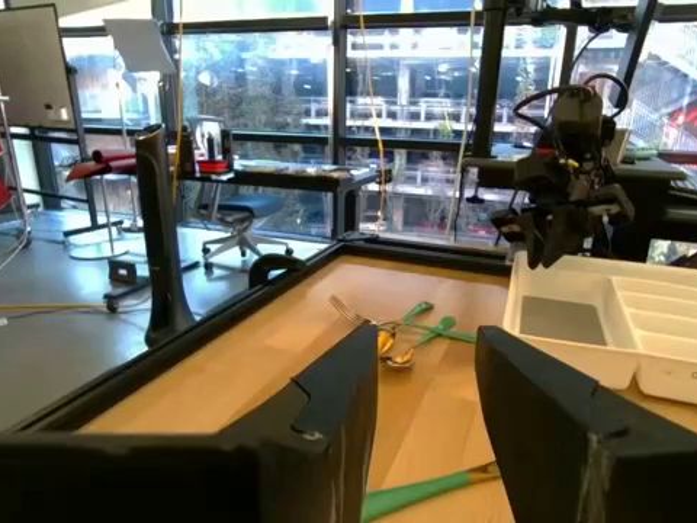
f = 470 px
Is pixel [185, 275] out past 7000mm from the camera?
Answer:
nope
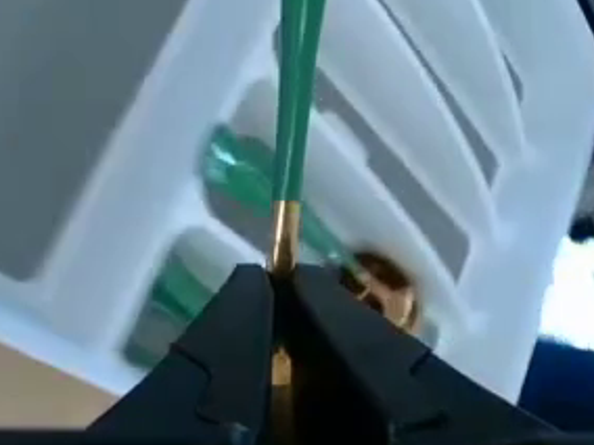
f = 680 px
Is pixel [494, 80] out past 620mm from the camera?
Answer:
nope
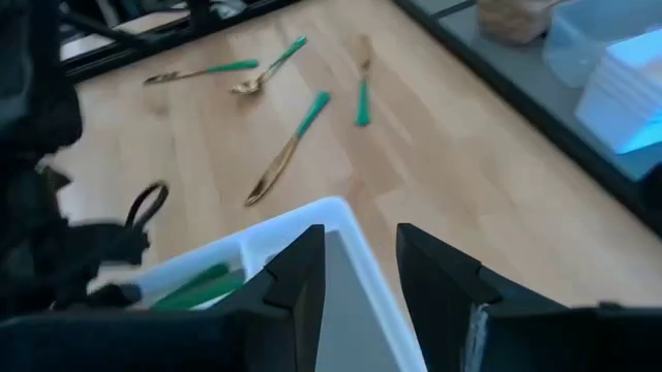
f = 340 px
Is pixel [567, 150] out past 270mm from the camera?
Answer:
yep
